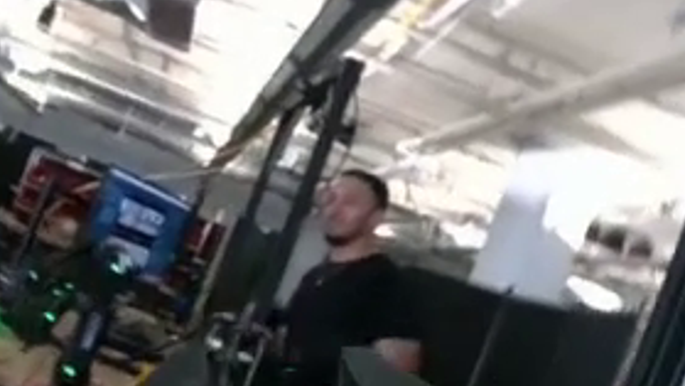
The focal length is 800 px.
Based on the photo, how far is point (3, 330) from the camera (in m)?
2.265

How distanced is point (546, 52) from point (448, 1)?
64.6 centimetres

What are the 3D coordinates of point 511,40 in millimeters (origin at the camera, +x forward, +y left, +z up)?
(4350, -843, 774)

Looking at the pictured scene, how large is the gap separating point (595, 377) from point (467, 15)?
1.892 metres

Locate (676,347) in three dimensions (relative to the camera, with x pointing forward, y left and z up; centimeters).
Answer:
(76.3, -29.5, -14.1)

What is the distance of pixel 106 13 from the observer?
5.140m

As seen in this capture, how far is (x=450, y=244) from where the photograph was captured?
521.1cm

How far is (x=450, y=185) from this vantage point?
17.466 ft

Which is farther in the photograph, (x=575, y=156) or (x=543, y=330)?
(x=575, y=156)

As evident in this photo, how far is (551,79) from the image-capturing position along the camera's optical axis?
4.497 meters

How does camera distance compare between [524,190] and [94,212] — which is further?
[524,190]

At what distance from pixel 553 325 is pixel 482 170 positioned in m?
1.723

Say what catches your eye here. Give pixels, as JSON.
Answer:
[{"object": "person", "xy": [340, 328]}]

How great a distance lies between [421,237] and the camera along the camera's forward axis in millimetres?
5303

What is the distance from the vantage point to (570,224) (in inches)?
191.40

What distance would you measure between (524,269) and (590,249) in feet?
1.226

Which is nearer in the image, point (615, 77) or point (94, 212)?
point (94, 212)

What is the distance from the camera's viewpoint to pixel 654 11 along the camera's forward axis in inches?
140.03
